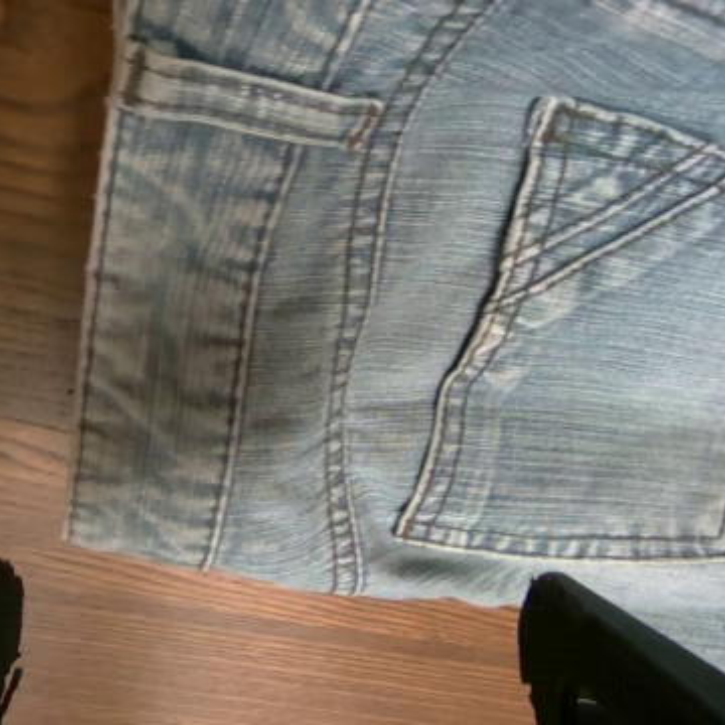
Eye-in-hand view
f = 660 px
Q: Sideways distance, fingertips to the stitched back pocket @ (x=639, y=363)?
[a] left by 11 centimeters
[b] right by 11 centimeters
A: b
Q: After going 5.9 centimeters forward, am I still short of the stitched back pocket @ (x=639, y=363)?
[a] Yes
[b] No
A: a
